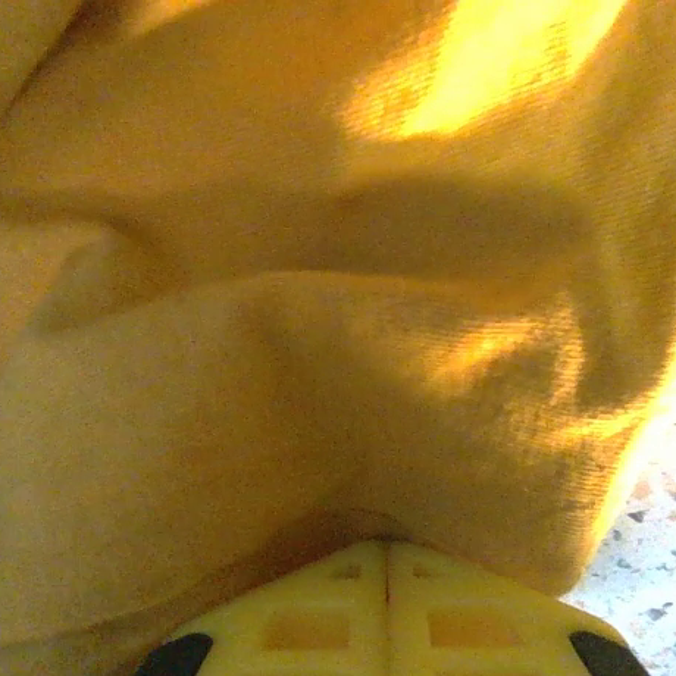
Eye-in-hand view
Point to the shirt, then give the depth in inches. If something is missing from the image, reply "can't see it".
(277, 325), 3.4 in
